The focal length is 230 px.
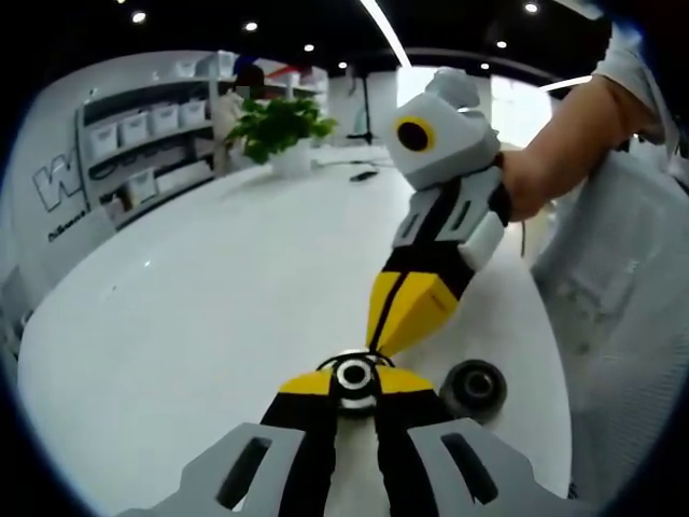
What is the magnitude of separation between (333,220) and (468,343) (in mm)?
272

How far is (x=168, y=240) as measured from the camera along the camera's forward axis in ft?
1.216

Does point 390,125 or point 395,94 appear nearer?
point 390,125

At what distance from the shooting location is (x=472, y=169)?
0.131 m

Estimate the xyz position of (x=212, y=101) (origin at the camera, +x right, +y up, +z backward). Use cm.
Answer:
(-138.4, 164.4, -158.3)

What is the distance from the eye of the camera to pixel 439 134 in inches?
4.86

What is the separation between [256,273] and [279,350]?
0.118 meters

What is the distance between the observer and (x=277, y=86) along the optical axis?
8.111 feet

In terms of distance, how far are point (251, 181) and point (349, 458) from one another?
0.860 metres

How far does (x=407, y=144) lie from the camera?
0.470 ft

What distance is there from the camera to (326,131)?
0.656 m

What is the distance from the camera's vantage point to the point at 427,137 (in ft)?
0.425

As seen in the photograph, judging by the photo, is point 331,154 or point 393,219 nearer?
point 393,219

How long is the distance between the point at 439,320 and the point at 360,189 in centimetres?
44.3

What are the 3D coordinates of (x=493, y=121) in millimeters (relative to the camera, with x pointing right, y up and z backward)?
(3045, 2974, -3379)

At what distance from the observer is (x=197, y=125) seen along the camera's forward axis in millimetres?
1529

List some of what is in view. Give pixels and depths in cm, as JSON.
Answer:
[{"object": "plant", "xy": [278, 128], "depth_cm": 59.8}, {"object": "metal wheel", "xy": [354, 372], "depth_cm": 12.1}]

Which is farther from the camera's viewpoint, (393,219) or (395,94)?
(395,94)
